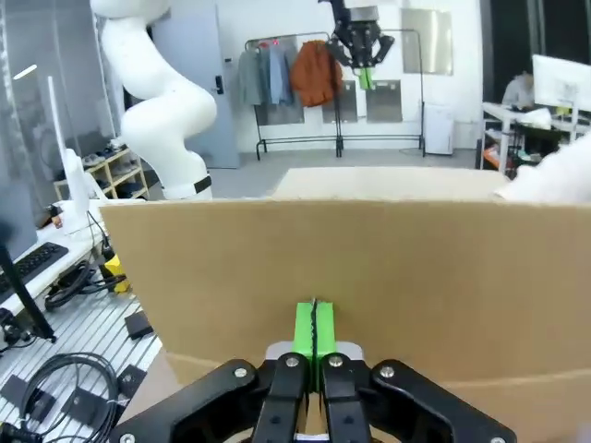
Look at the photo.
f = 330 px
which of point (x=228, y=368) and point (x=371, y=155) does the camera see from farther away -> Point (x=371, y=155).
How far from the camera would you say point (x=379, y=128) is, in metres? -> 3.94 m.
Compute the depth of point (x=322, y=334) in camera coordinates. (Unit: metres) -> 0.12 m.
Work out whether point (x=43, y=174) or point (x=323, y=110) is the more distant one. -> Point (x=323, y=110).
